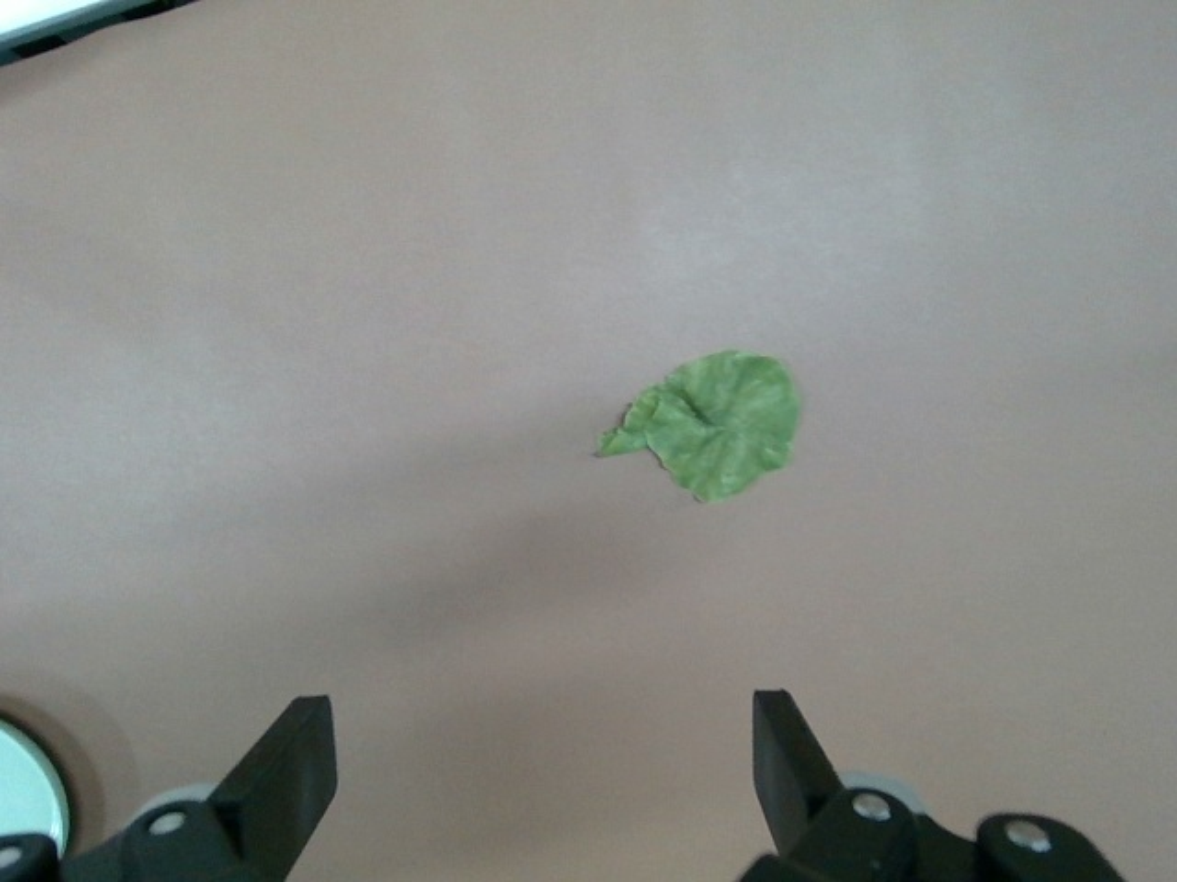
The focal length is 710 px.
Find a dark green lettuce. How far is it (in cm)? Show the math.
Position in the image: (714, 423)
Opposite edges: (670, 374), (739, 491)
Size in pixels = √((739 - 670)² + (491 - 374)²) = 136 px
Physical size ≈ 10.0 cm
Depth = focal length × physical size / size in pixels = 710 × 10.0 / 136 = 52.2 cm
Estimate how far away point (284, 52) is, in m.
0.500
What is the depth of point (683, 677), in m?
0.551
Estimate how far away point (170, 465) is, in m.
0.557
